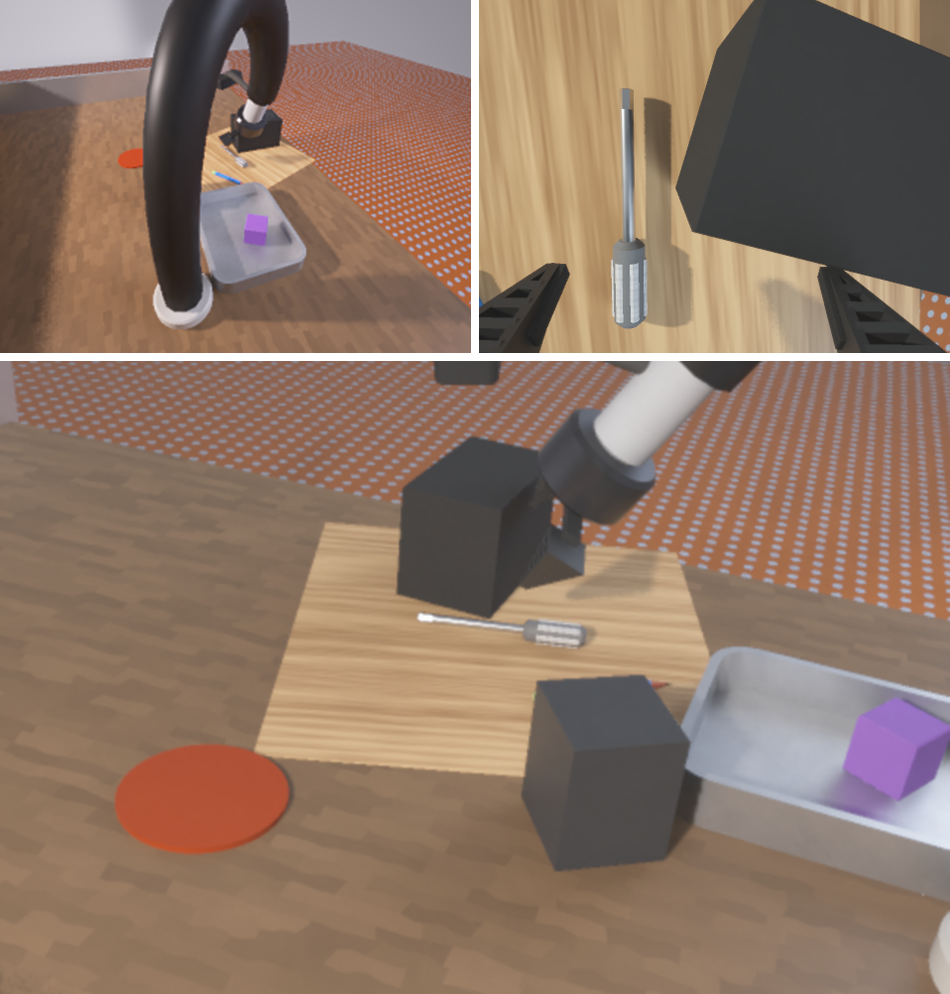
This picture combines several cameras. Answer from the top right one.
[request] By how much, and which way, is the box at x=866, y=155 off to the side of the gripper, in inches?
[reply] Right by 2.2 in.
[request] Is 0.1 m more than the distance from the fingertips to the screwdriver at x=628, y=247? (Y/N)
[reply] Y.
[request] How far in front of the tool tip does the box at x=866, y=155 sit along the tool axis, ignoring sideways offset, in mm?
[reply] About 11 mm.
